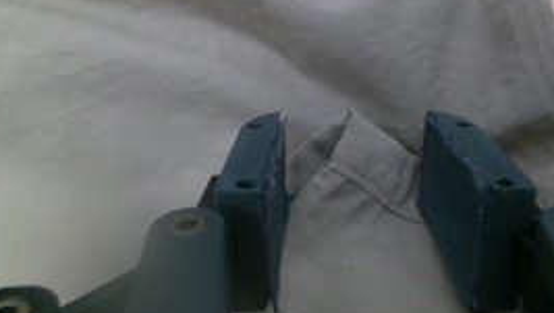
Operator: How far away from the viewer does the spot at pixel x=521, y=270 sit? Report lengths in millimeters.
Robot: about 70 millimeters
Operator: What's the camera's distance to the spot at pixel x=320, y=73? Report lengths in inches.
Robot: about 4.7 inches
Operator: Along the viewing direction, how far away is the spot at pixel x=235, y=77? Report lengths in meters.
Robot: about 0.124 meters
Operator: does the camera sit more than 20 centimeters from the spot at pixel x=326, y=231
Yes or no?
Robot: no
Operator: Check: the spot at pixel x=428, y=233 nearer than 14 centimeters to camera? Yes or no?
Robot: yes
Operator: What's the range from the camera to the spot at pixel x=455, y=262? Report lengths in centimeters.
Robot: about 8.1 centimeters
